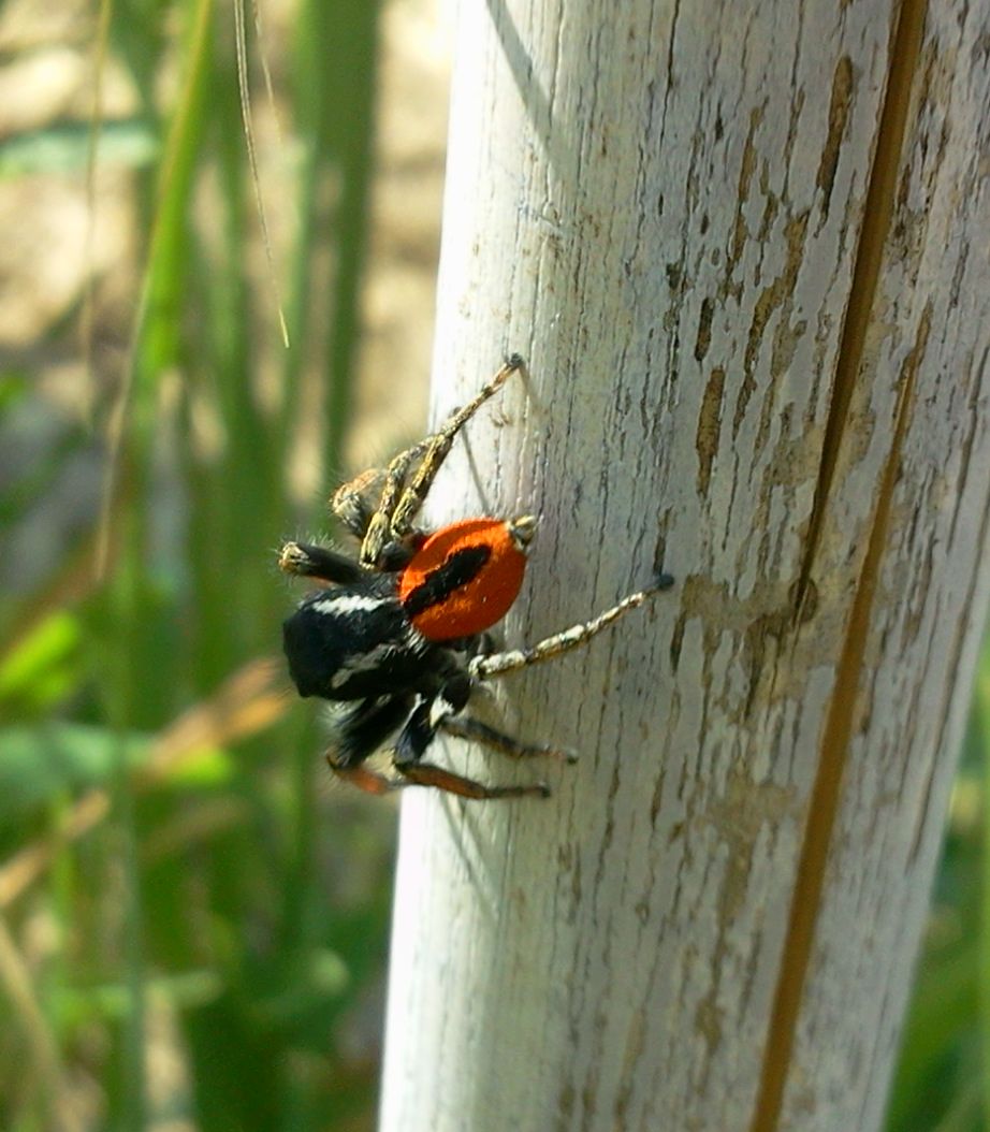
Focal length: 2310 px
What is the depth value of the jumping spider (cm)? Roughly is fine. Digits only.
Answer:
7
